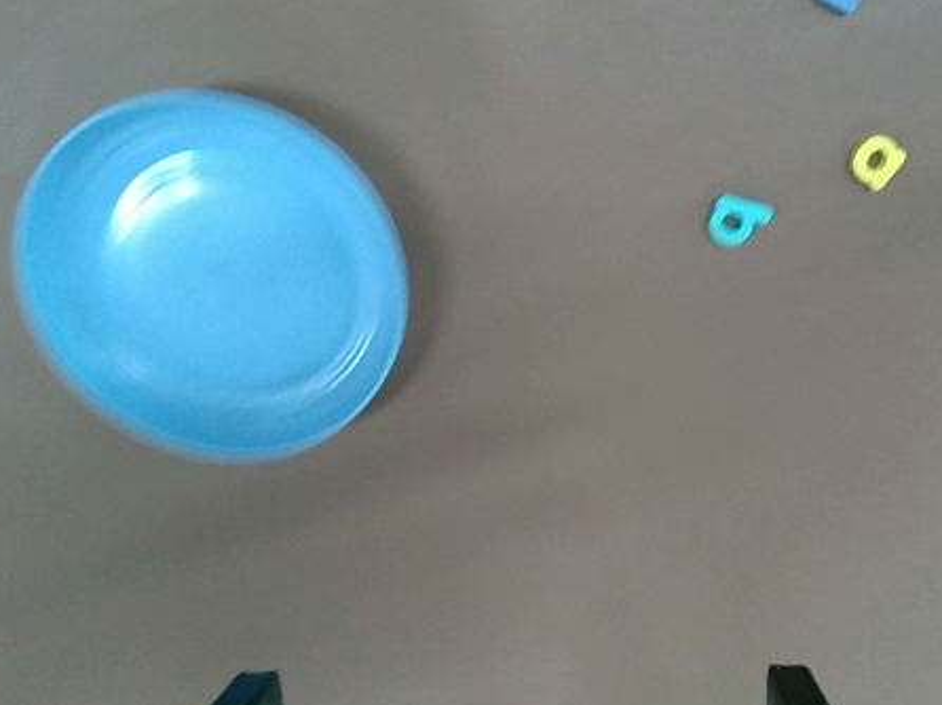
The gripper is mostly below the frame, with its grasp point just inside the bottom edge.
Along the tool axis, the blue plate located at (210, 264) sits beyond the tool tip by 28.9 centimetres.
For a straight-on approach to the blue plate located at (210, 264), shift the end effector 19.2 centimetres to the left and 9.7 centimetres up.
